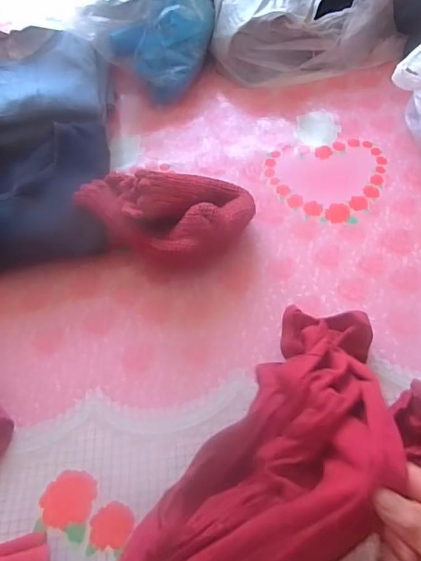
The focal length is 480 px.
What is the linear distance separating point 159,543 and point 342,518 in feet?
0.526

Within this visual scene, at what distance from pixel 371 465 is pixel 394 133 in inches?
22.85

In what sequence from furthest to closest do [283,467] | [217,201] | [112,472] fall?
[217,201]
[112,472]
[283,467]

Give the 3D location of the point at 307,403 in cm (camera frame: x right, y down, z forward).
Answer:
(8.8, 10.2, 44.3)

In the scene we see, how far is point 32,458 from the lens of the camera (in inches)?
23.73

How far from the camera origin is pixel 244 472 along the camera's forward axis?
0.504 m

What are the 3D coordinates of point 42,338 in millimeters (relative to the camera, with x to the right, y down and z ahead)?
(-215, 67, 674)

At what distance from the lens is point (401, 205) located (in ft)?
2.303

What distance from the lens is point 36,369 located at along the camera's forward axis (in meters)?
0.655

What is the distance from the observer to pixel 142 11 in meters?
0.783

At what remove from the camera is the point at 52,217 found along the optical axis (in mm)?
726

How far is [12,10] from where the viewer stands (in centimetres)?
107.2

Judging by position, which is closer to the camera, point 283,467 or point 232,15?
point 283,467

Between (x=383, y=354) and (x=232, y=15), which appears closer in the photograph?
(x=383, y=354)

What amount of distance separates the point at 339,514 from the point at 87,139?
611 mm

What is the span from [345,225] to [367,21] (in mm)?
418

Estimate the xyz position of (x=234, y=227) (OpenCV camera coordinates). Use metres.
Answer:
(0.035, -0.077, 0.657)

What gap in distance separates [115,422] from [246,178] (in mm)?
394

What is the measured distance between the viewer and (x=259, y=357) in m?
0.626

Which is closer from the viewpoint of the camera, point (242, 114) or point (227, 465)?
point (227, 465)

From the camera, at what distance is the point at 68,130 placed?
73.6 cm

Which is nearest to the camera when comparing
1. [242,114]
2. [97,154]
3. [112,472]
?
[112,472]

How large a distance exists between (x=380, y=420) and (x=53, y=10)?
1126 mm
